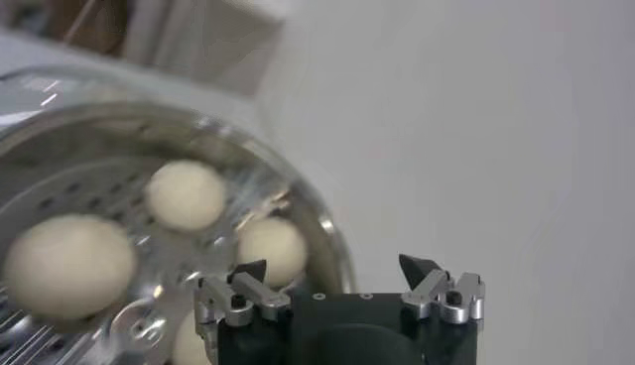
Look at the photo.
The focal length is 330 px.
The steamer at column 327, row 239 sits 0.361 metres from the camera.
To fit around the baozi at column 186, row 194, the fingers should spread 0.075 metres.
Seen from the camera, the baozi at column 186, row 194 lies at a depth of 0.314 metres.
